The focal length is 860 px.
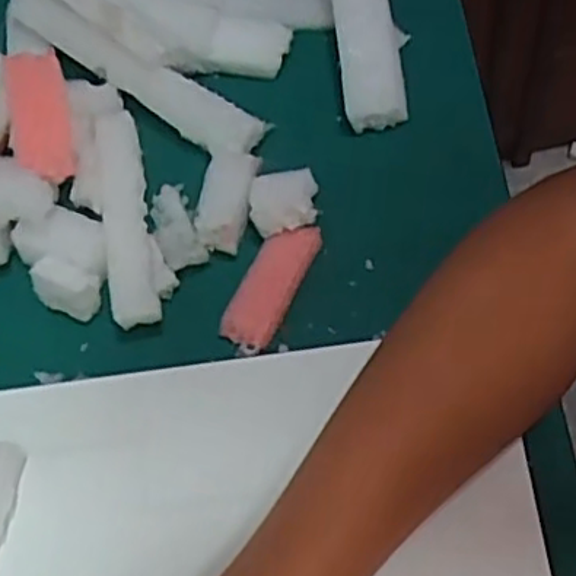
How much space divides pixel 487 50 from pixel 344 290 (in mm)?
782

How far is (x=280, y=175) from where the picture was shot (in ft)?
1.452

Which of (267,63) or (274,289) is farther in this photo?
(267,63)

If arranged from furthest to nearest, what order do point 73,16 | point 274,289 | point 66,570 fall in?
point 73,16, point 274,289, point 66,570

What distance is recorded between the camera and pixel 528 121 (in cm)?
119.6

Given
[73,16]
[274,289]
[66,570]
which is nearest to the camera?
[66,570]

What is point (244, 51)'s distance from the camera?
1.602 feet

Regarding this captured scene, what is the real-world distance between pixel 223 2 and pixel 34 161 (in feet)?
0.473

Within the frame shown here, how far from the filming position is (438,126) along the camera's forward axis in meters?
0.475

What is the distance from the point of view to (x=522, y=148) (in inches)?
49.02

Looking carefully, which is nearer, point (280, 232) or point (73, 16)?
point (280, 232)

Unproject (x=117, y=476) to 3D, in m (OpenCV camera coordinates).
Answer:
(-0.078, 0.086, 0.399)

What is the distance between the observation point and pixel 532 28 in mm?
1058

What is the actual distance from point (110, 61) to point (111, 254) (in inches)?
4.66

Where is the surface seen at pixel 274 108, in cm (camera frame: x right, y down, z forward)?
(-0.7, -10.0, 47.9)

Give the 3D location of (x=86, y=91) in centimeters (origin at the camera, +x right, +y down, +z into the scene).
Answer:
(-10.8, -10.7, 47.7)

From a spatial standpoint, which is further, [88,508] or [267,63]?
[267,63]

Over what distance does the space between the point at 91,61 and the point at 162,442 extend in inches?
8.74

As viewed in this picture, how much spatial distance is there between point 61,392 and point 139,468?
55mm

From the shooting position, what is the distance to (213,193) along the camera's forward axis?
0.439 m

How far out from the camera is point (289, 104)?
48.0 centimetres

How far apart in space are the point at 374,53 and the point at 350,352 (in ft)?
0.558

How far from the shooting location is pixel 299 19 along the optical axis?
50.2 cm
